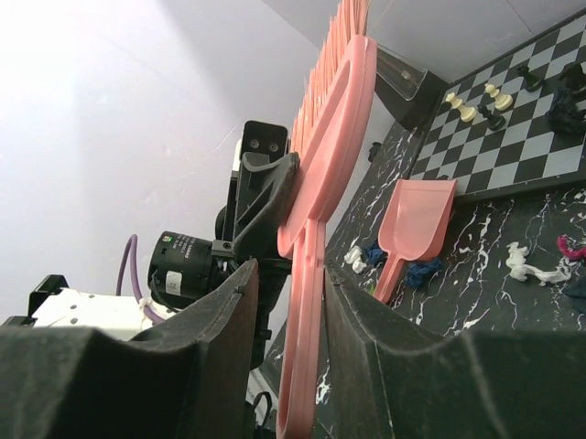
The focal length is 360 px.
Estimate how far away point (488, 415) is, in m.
0.034
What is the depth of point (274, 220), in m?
0.211
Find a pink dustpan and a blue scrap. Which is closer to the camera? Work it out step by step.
Pink dustpan: pixel (412, 232), depth: about 55.2 cm
Blue scrap: pixel (419, 270), depth: about 50.2 cm
Depths: 50.2 < 55.2
Answer: blue scrap
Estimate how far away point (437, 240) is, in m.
0.491
